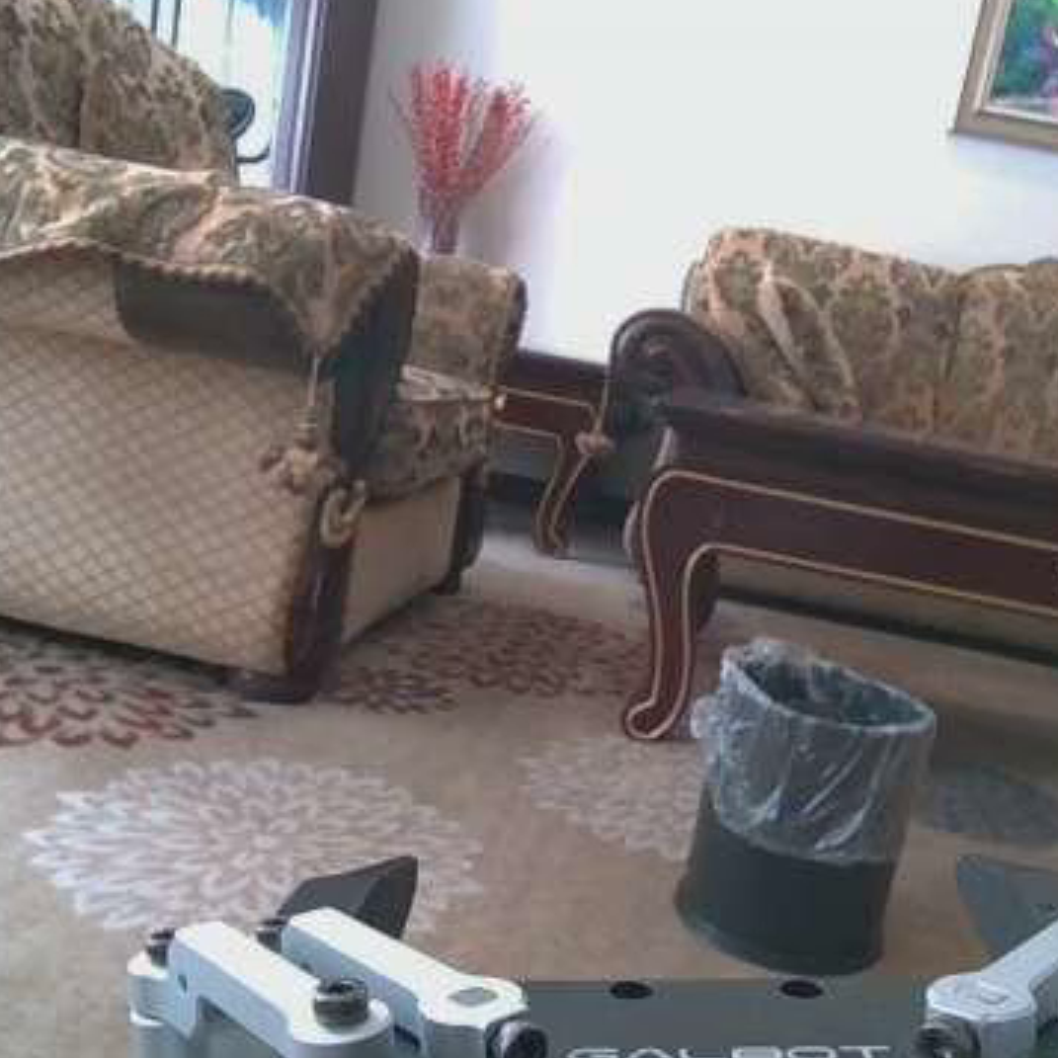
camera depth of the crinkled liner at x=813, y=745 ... 111 cm
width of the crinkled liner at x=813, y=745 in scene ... 24 cm
